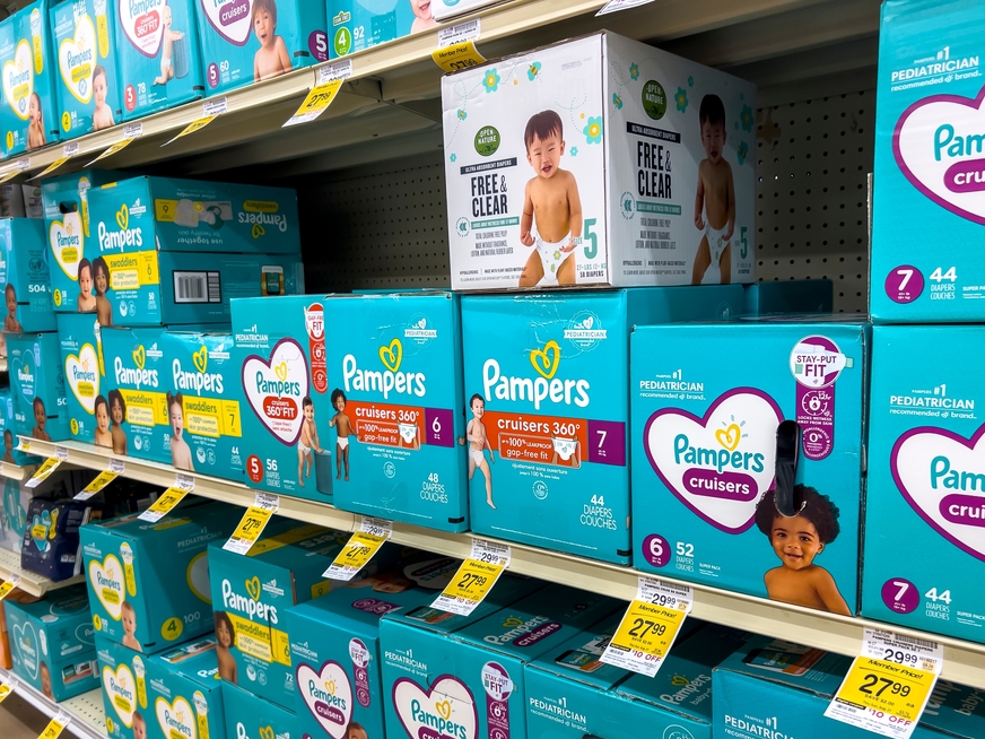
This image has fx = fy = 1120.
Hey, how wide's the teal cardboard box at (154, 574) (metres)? 0.252 m
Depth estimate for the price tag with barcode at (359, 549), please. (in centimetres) 126.8 cm
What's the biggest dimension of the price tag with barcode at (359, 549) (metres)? 0.089 m
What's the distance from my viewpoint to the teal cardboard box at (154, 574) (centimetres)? 170.8 cm
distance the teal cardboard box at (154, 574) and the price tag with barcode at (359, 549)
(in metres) 0.589 m
